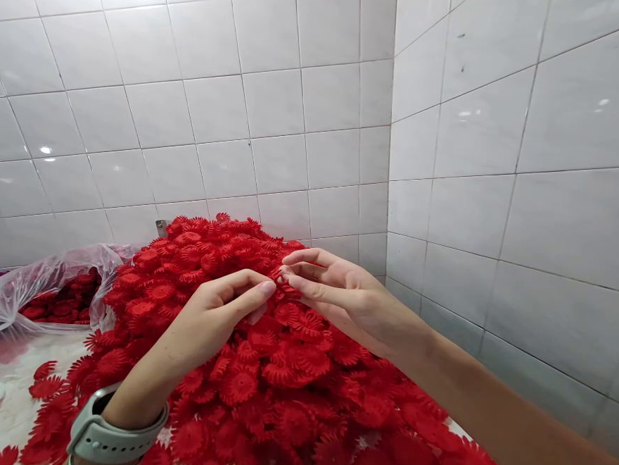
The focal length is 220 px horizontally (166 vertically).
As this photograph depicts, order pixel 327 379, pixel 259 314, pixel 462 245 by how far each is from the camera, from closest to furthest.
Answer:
pixel 259 314
pixel 327 379
pixel 462 245

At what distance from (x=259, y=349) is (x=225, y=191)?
0.494 m

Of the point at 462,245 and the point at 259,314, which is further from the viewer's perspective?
the point at 462,245

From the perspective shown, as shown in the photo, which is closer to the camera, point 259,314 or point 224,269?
point 259,314

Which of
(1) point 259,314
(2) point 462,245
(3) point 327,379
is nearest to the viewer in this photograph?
(1) point 259,314

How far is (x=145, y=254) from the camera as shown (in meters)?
0.340

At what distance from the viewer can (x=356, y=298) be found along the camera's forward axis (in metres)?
0.178

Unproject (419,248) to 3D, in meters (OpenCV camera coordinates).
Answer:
(0.271, 0.053, 0.718)

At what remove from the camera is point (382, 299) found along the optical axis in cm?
18.2

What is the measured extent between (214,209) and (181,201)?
0.327ft

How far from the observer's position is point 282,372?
0.902 feet

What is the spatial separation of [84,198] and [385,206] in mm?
889

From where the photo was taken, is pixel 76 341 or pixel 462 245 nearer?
pixel 76 341

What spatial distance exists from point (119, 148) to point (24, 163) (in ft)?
0.892

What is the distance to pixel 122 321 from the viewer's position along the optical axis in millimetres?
311

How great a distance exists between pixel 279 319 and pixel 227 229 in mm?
269

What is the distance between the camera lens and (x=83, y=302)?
401 millimetres

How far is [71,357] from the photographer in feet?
1.004

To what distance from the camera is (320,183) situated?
2.215 feet

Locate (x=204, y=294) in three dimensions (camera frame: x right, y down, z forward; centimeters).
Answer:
(-7.9, 6.4, 15.8)

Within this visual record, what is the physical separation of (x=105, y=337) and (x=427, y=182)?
2.572 ft

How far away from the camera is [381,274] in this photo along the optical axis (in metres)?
0.893

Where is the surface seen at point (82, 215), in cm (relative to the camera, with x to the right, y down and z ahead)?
(-65.3, -6.5, 48.6)
